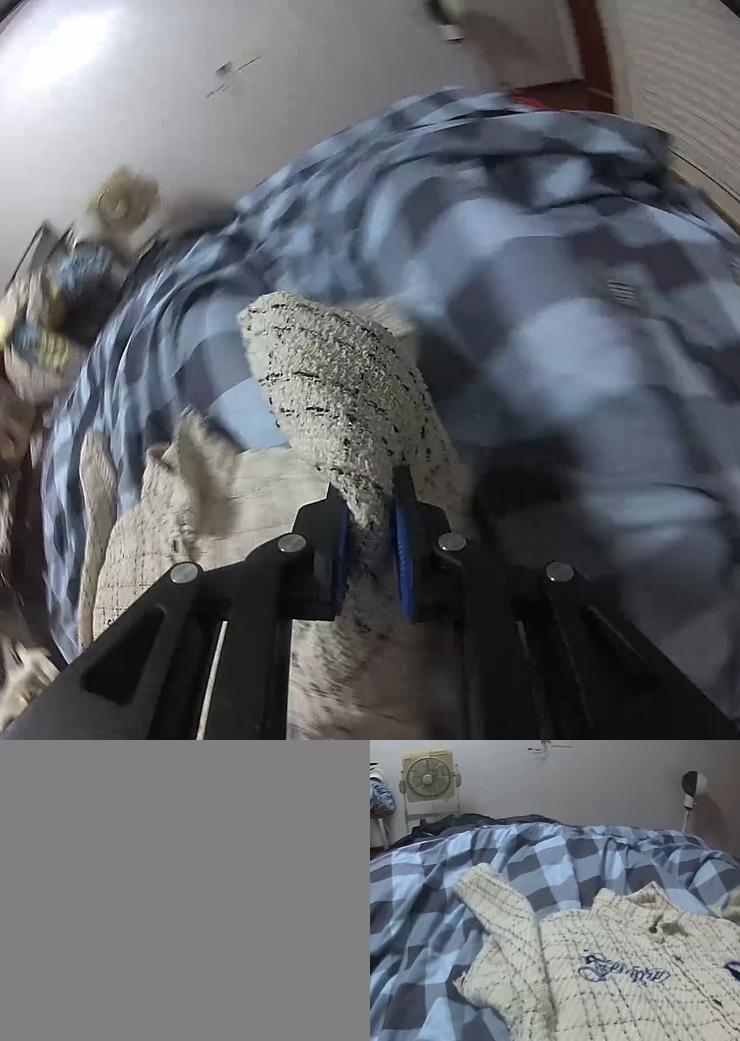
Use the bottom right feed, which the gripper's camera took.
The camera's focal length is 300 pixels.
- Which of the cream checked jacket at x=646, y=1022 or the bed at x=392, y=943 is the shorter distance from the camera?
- The cream checked jacket.
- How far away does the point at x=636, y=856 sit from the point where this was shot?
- Approx. 68.1 centimetres.
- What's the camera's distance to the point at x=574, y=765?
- Approx. 240.4 centimetres.
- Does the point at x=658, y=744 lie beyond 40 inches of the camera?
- Yes.
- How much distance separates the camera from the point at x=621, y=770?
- Approx. 246.8 centimetres.
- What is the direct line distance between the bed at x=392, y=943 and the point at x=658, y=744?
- Approx. 268.6 centimetres.
